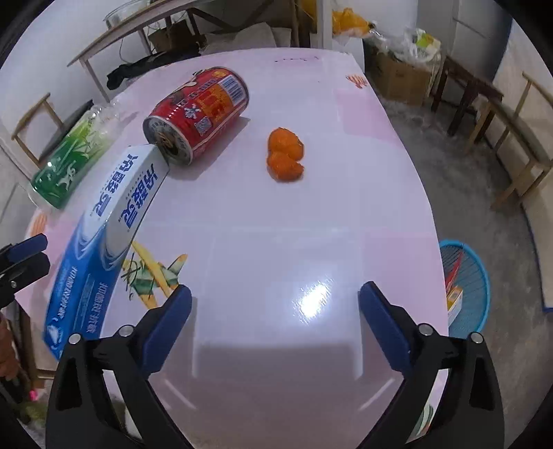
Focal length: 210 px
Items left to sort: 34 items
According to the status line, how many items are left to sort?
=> 34 items
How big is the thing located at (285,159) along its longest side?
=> Approximately 3.1 centimeters.
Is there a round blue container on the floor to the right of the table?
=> Yes, there is.
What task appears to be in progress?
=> Handling objects on a table with a gripper
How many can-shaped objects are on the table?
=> Three
